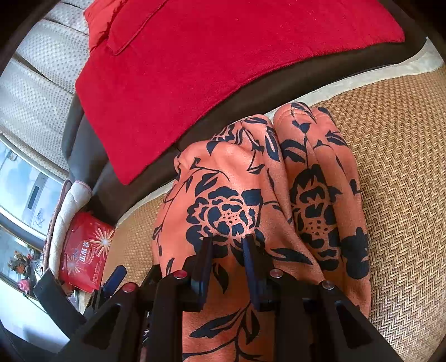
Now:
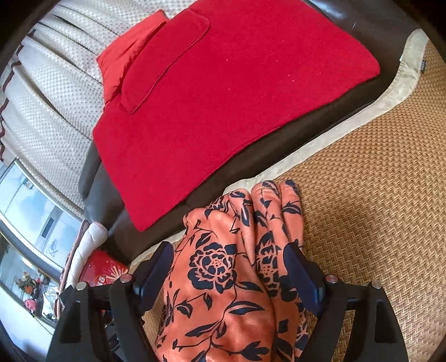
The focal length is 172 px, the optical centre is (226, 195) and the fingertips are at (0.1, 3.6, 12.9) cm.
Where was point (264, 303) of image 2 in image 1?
[317, 283]
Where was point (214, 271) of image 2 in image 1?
[228, 230]
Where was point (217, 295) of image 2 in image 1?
[235, 268]
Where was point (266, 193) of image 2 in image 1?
[299, 116]
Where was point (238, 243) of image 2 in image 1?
[264, 187]
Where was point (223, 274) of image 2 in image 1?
[241, 235]
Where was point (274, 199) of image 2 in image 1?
[312, 123]
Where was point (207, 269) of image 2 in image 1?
[216, 227]
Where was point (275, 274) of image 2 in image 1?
[332, 235]
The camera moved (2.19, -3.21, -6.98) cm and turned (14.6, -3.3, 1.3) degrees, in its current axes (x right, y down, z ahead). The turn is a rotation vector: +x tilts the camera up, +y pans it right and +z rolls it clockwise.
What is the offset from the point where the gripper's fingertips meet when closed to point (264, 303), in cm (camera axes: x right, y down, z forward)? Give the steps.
Same point in image 1: (317, 283)
Lens distortion: too large to triangulate
Depth: about 12.9 cm
Right of the camera: about 3.3 cm
Down from the camera: about 9.6 cm
Offset = (right, down, depth) - fingertips = (3.3, 9.6, 12.9) - (0.1, 3.6, 12.9) = (3.2, 6.0, 0.0) cm
Between the fingers? no
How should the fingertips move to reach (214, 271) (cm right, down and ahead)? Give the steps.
Same point in image 1: (228, 230)
Lens distortion: small
Without the rotation = (228, 230) rotated by (-14.6, 3.3, -1.3) degrees = (240, 279)
Disparity in x = 240 - 214 = 26 px
Pixels from centre = 240 - 226 = 14 px
Depth = (focal length * move right - pixels from centre * move ahead) / disparity = (172 * 2.19 - 14 * (-6.98)) / 26 = (376.68 - (-97.72)) / 26 = 474.4 / 26 = 18.2 cm
Right of the camera: about -1.4 cm
Down from the camera: about 8.7 cm
Offset = (right, down, depth) - fingertips = (-1.4, 8.7, 18.2) - (0.1, 3.6, 12.9) = (-1.5, 5.1, 5.3) cm
Between the fingers? no
